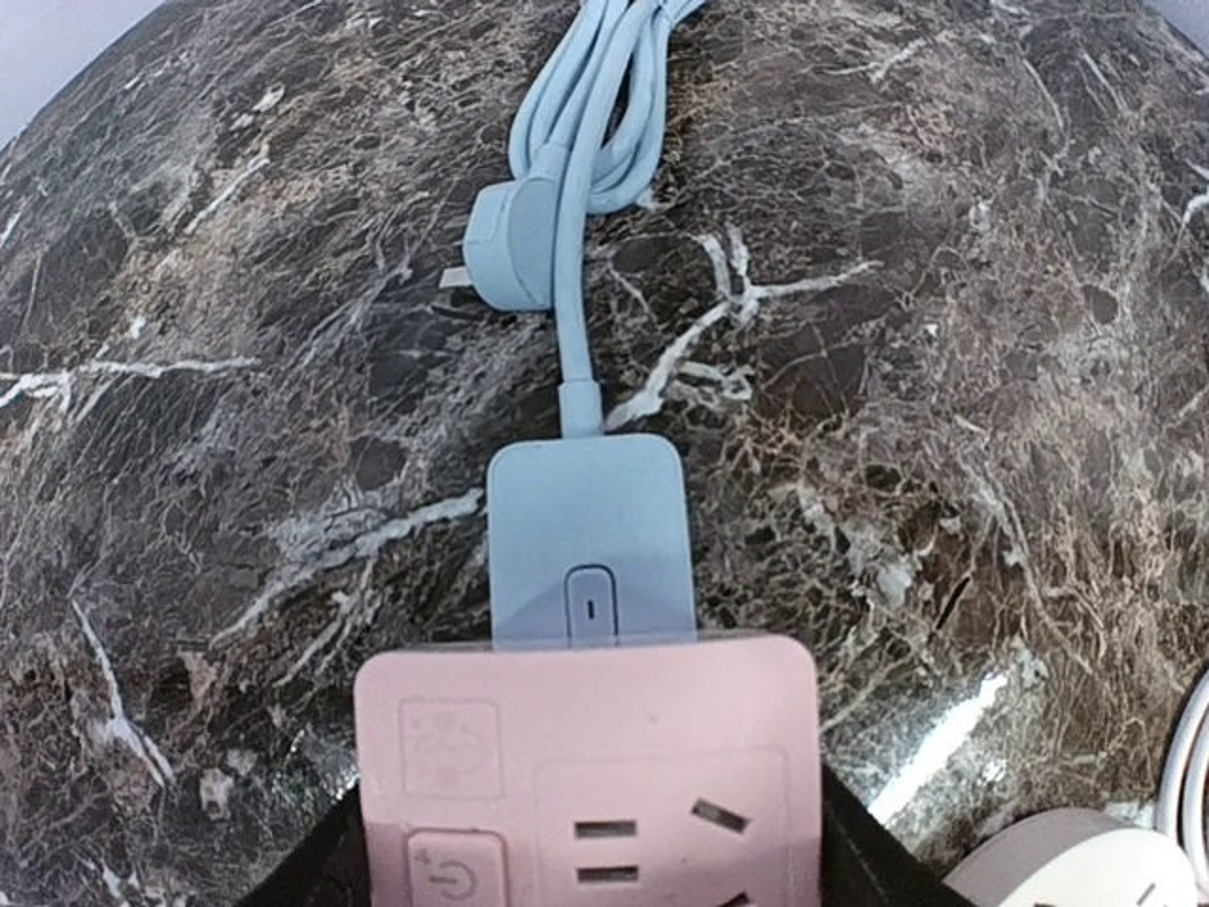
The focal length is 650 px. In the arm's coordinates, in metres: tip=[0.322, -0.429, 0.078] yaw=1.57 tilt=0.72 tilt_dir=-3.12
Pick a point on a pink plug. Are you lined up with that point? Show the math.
Pink plug: at (635, 775)
Spot straight below the gripper: (604, 799)
Offset right in the image ≈ 0.005 m
Offset up in the image ≈ 0.008 m
Image right, in the arm's axes = (cos(yaw), sin(yaw)) = (cos(1.57), sin(1.57)) = (0.001, 1.000)
Image up, in the arm's axes = (-sin(yaw), cos(yaw)) = (-1.000, 0.001)
Move = offset right * image right + offset up * image up = 0.005 * (0.001, 1.000) + 0.008 * (-1.000, 0.001) = (-0.008, 0.005) m
New position = tip + move = (0.322, -0.429) + (-0.008, 0.005) = (0.314, -0.424) m
Length of the move = sqrt((-0.008)^2 + 0.005^2) = 0.009 m
Lined up (within 0.02 m)? 0.009 < 0.02, so yes
